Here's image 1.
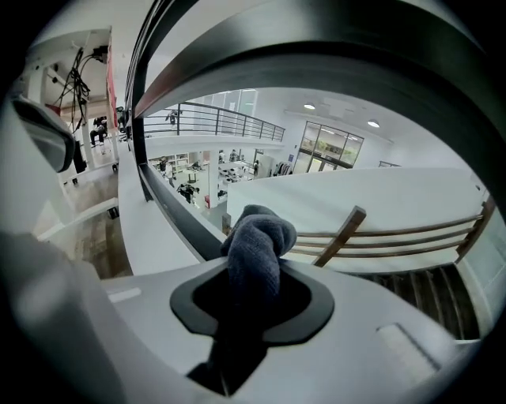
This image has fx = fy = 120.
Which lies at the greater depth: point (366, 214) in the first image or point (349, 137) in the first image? point (349, 137) in the first image
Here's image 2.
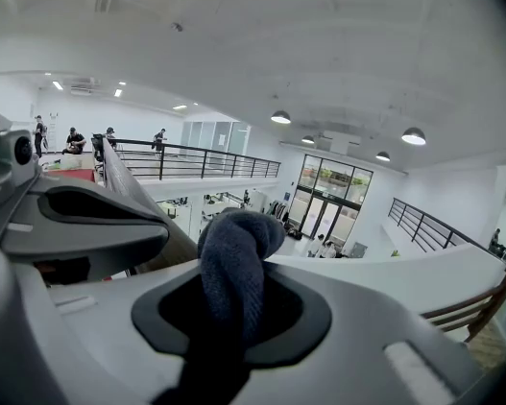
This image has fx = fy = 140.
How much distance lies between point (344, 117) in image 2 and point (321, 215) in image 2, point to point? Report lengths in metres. 4.70
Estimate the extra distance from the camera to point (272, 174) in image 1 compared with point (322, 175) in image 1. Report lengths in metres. 6.88
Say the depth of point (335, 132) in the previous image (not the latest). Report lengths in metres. 5.42
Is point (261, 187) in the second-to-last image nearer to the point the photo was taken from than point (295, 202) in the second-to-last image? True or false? false
